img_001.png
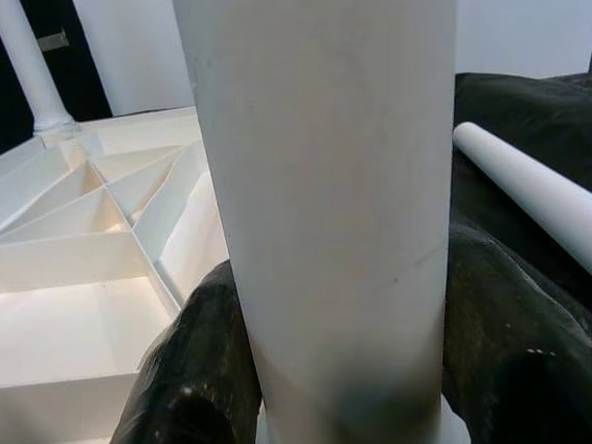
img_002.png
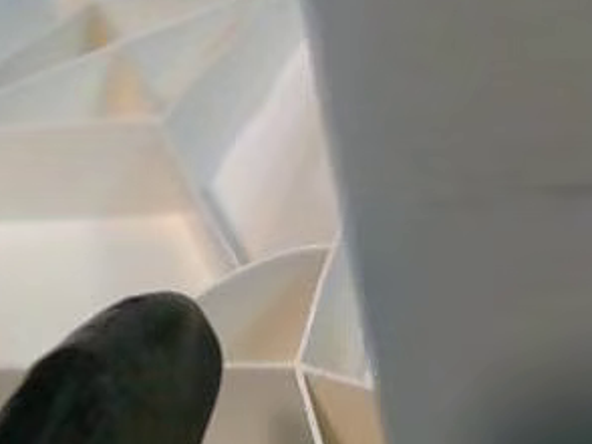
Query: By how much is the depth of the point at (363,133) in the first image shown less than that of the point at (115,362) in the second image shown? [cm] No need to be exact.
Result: 3 cm.
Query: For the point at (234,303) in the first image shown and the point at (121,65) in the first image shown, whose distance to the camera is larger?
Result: The point at (121,65) in the first image shown.
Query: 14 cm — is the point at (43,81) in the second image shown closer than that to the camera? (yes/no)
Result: No.
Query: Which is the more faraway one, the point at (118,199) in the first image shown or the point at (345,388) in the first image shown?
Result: The point at (118,199) in the first image shown.
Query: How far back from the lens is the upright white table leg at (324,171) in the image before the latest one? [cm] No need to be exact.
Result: About 5 cm.
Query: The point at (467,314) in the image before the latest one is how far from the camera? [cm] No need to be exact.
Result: About 6 cm.
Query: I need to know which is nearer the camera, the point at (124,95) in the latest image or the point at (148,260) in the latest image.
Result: The point at (148,260) in the latest image.
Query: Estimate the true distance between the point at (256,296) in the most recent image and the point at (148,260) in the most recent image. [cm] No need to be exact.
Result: About 6 cm.
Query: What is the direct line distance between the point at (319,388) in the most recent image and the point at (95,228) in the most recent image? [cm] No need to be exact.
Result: About 12 cm.
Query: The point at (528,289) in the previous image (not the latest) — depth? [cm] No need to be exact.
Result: About 6 cm.
